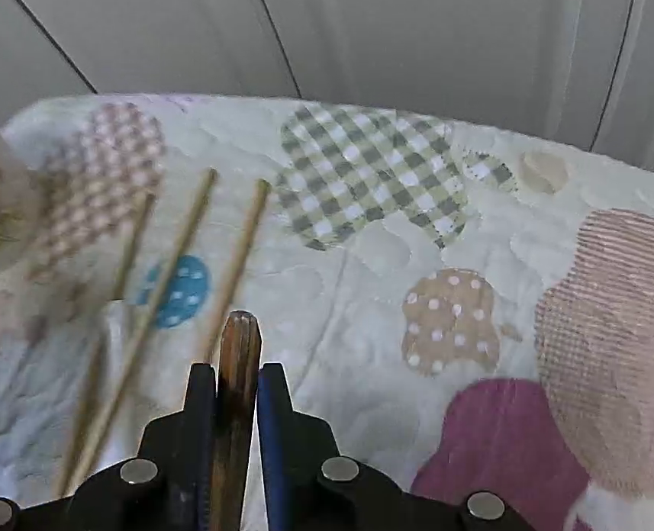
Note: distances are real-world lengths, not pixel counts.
Straight-line distance, the spot at pixel (184, 347) to the spot at pixel (453, 129): 18.3cm.
The camera is separated from the spot at pixel (402, 326) by 20.7cm.
The distance between the lens and the spot at pixel (153, 237) is 25.5cm.
The straight-line distance between the spot at pixel (391, 311) and the spot at pixel (92, 190) is 21.1cm.
The image puts the spot at pixel (27, 55) at a depth of 65.5cm.
In this image, the depth of the spot at pixel (184, 347) is roughly 22.2cm.
The z-distance from the camera to the spot at pixel (453, 129) is 24.5cm.
Along the camera's viewing axis, the spot at pixel (92, 190) is 28.4cm out.
